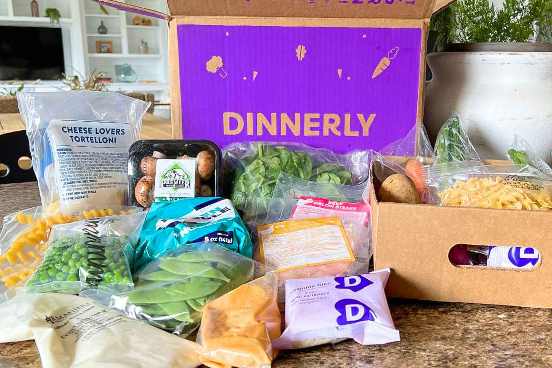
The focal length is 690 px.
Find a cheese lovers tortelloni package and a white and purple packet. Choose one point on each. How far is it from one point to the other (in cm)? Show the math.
Cheese lovers tortelloni package: pixel (81, 145), depth ≈ 114.0 cm
White and purple packet: pixel (337, 311), depth ≈ 78.7 cm
Difference in the image plane ≈ 44.6 cm
Depth difference = 114.0 - 78.7 = 35.3 cm
Distance = sqrt(difference in the image plane^2 + depth difference^2) = sqrt(44.6^2 + 35.3^2) = 56.9 cm
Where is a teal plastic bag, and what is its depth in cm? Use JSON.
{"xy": [190, 227], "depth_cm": 95.5}
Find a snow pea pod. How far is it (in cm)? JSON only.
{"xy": [173, 292], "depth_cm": 82.0}
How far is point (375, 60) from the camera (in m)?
1.217
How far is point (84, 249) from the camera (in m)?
0.881
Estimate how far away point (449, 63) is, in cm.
123.9
